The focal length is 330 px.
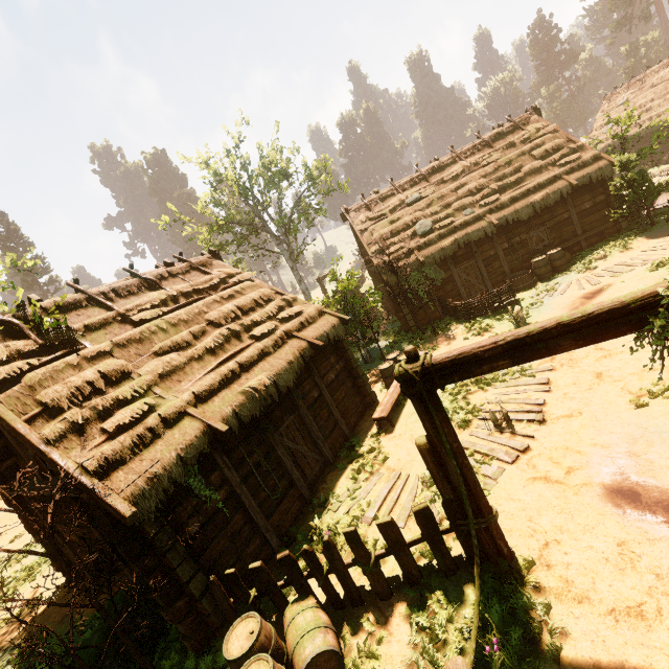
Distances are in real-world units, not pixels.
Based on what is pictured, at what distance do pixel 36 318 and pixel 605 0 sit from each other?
4010 inches

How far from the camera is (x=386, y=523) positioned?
524 cm

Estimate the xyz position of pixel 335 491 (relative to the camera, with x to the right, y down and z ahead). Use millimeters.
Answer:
(14, 4130, 8781)

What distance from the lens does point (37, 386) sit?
22.3ft

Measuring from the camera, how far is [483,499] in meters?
4.95

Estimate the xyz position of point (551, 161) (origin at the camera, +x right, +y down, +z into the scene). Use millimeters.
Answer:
(11327, -9035, 17469)

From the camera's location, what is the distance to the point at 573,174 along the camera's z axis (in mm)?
16703

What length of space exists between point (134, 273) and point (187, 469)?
711 cm

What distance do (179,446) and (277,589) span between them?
308 centimetres

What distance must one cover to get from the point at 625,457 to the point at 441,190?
16.5 meters

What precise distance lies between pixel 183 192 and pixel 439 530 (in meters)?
80.3

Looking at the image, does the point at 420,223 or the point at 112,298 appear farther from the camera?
the point at 420,223

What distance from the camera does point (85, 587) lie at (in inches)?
215

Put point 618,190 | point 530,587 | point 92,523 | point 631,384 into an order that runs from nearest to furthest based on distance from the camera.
point 530,587 → point 92,523 → point 631,384 → point 618,190

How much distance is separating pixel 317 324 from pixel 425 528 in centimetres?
721

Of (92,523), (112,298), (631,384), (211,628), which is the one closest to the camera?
(211,628)

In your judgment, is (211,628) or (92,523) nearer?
(211,628)

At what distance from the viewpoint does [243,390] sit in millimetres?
8070

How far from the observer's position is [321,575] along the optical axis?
562 cm

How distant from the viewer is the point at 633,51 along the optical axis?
1966 inches

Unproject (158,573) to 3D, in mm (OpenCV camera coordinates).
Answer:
(-3137, 4254, 5957)

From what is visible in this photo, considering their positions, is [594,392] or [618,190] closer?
[594,392]

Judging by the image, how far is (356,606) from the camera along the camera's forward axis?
5688 millimetres
